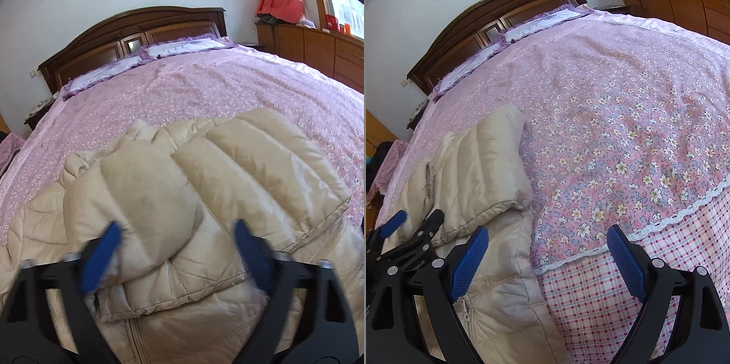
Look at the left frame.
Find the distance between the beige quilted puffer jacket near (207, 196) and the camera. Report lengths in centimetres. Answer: It's roughly 13.9 centimetres from the lens.
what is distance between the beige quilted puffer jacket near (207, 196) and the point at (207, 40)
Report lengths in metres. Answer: Looks like 1.652 metres.
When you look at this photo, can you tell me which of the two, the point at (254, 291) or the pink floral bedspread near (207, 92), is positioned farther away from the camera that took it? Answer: That's the pink floral bedspread near (207, 92).
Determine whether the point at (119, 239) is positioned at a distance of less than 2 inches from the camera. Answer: no
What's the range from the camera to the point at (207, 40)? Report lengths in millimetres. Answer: Somewhere near 1146 millimetres.
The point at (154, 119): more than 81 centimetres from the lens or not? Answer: no
